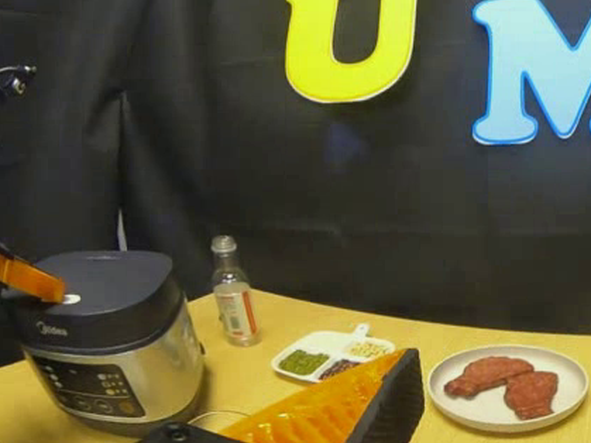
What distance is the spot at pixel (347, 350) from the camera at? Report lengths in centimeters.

The spot at pixel (347, 350) sits about 68.5 centimeters away.

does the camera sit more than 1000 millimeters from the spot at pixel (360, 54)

No

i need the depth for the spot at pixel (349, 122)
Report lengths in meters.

That's 0.827 meters.

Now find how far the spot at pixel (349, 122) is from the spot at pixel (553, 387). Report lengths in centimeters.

~61.7 centimeters

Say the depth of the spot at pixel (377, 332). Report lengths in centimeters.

76.3 centimeters.

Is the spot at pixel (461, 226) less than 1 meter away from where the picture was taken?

Yes

